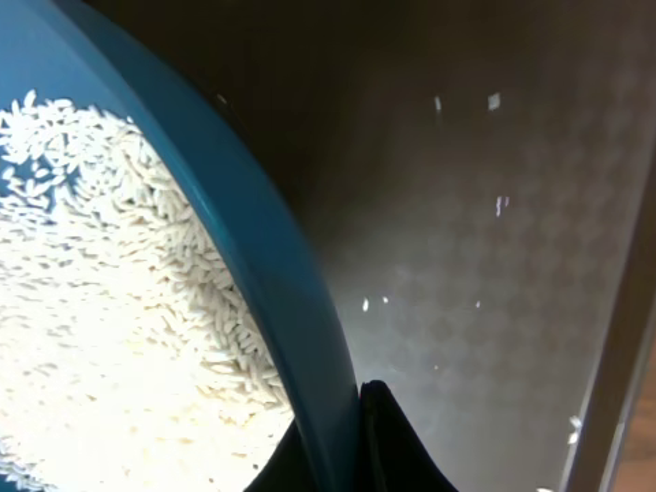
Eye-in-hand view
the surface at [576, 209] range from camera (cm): 20.9
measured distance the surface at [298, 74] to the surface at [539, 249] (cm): 14.3
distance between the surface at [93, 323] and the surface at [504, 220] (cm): 17.8
